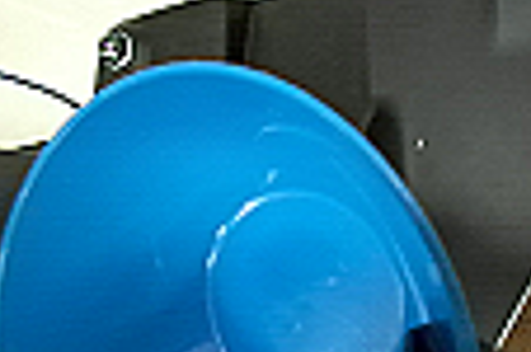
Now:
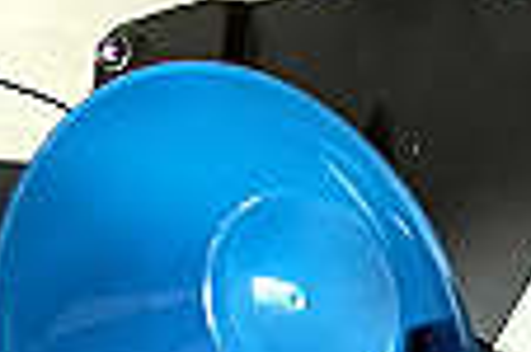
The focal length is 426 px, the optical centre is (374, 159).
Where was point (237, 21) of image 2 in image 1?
[239, 17]
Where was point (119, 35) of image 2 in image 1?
[120, 31]
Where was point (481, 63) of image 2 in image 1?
[485, 58]
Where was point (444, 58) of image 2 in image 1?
[447, 54]
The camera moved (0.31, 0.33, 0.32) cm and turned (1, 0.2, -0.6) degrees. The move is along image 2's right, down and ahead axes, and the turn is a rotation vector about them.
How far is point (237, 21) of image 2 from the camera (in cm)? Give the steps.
In image 1: (239, 17)
Lens distortion: small
Without the rotation = (239, 17) rotated by (-1, -0.2, 0.6) degrees = (240, 24)
Shift in x = 240 - 237 = 3 px, too small to triangulate
Depth: about 56.7 cm
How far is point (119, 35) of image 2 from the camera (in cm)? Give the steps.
In image 1: (120, 31)
Lens distortion: small
Without the rotation = (120, 31) rotated by (-1, -0.2, 0.6) degrees = (121, 36)
Shift in x = 121 - 119 = 2 px, too small to triangulate
Depth: about 58.4 cm
